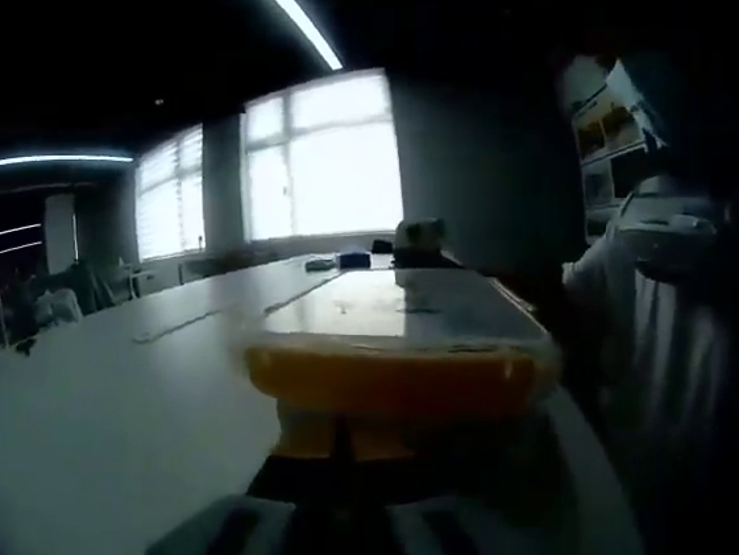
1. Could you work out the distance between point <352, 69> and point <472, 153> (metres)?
Around 1.60 m, point to point.
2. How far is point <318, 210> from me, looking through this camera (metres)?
Estimated at 2.83 m.
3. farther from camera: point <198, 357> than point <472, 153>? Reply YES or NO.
NO
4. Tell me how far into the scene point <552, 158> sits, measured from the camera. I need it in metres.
It's roughly 2.17 m from the lens.
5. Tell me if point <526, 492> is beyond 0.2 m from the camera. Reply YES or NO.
NO
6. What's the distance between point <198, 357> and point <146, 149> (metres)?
roughly 5.01 m
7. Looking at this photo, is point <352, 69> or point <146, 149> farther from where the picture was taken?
Point <146, 149>.
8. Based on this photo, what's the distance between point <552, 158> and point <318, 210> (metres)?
I get 2.50 m.
